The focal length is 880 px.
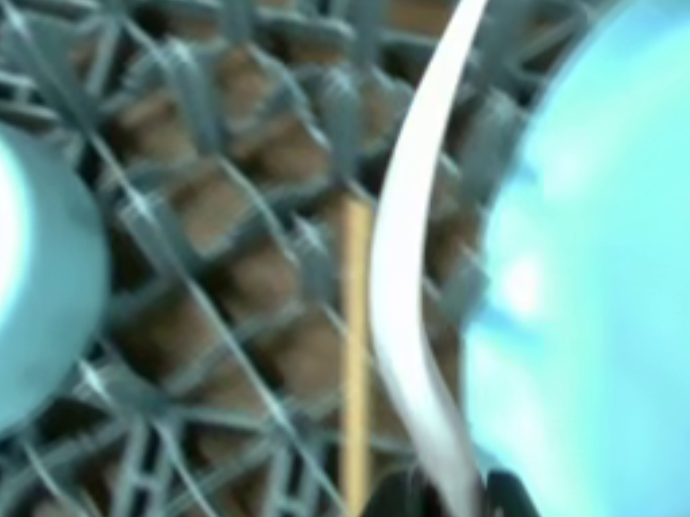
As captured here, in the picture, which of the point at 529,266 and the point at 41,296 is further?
the point at 529,266

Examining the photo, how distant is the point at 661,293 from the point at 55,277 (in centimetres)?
18.5

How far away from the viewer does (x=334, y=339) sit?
349 mm

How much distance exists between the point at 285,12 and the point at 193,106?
0.276 feet

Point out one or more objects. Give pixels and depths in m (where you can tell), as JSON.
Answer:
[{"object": "white plastic fork", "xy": [401, 258], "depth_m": 0.103}, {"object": "chopstick", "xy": [355, 339]}]

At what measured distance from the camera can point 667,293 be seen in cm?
25.8

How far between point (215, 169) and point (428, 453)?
0.28 m

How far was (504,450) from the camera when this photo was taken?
296 mm

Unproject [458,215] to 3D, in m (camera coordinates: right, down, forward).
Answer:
(0.047, -0.018, 0.360)

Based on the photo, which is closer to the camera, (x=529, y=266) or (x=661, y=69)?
(x=661, y=69)

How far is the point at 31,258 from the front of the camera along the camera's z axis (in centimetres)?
27.1

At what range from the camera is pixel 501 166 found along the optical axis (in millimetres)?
336

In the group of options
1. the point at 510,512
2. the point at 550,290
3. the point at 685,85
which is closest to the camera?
the point at 510,512

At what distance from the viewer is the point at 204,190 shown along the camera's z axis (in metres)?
0.37

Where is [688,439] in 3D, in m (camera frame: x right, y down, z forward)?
(0.091, 0.048, 0.226)

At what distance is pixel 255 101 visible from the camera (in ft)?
1.23

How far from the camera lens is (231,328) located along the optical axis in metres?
0.35

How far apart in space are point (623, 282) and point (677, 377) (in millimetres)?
49
